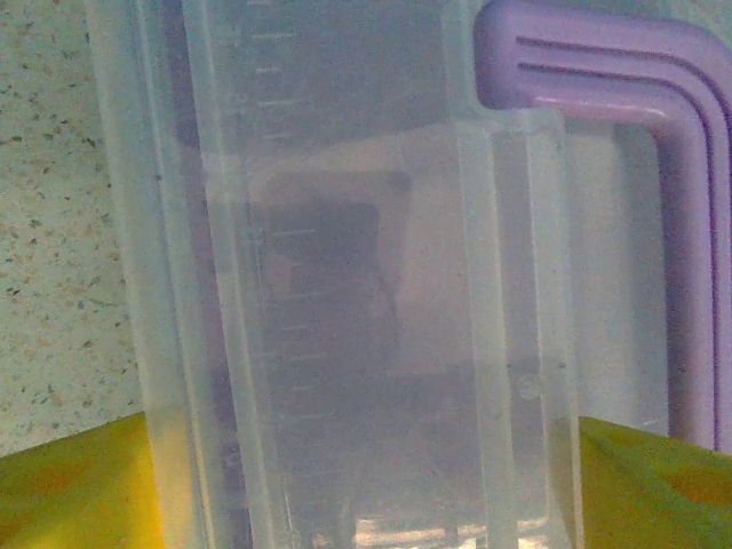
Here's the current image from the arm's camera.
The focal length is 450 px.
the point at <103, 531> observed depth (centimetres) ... 6.3
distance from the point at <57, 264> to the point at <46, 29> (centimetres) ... 8.7
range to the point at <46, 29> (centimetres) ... 16.3
